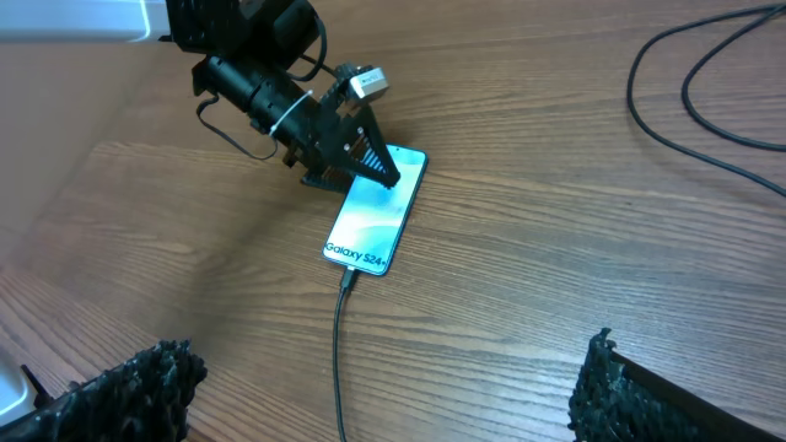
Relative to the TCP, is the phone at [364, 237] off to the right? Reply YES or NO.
NO

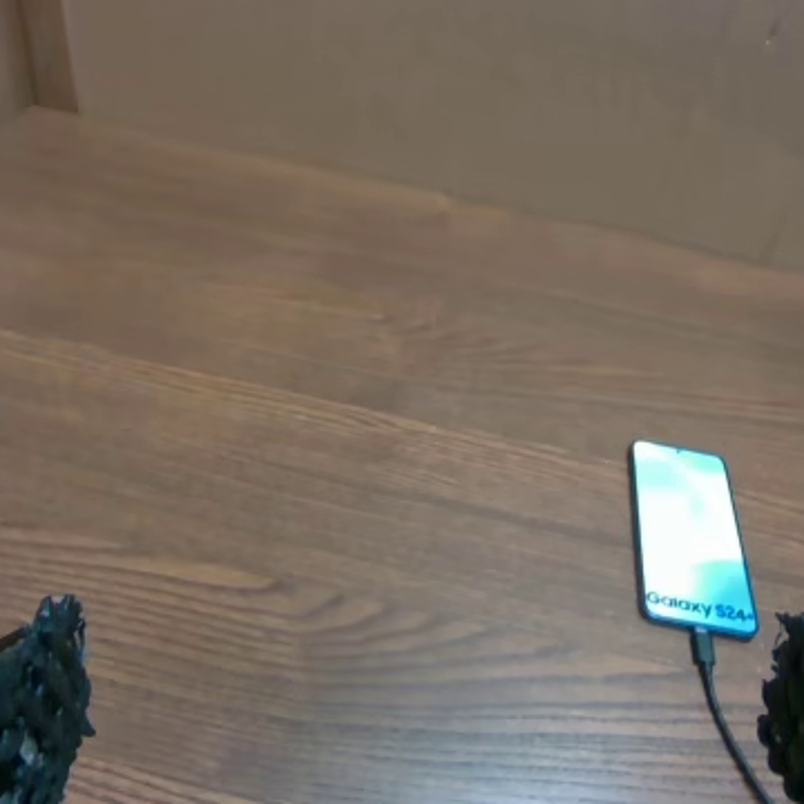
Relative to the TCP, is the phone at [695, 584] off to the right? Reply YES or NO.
YES

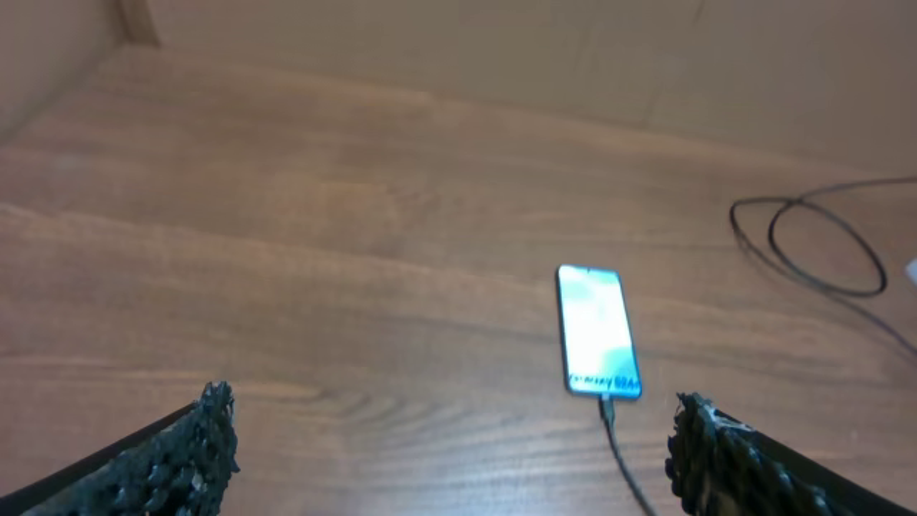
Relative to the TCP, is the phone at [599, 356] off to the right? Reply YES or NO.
YES

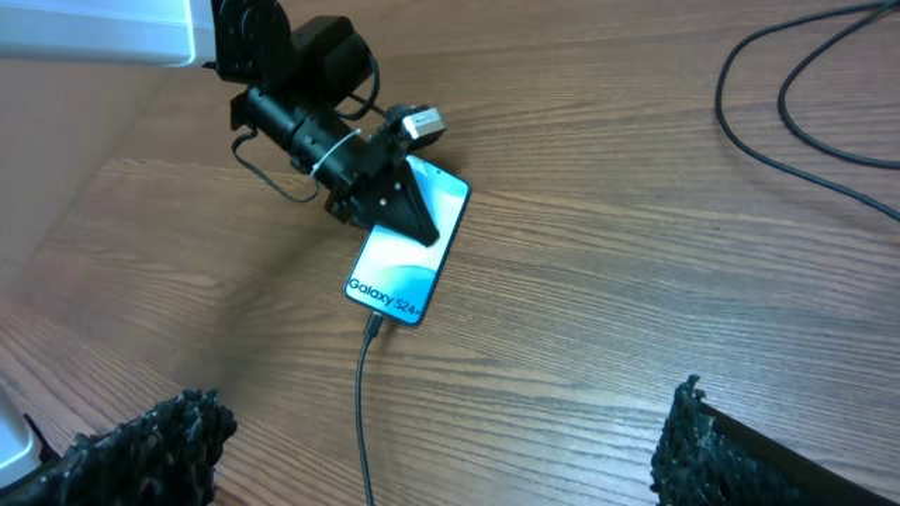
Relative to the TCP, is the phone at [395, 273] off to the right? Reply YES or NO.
NO

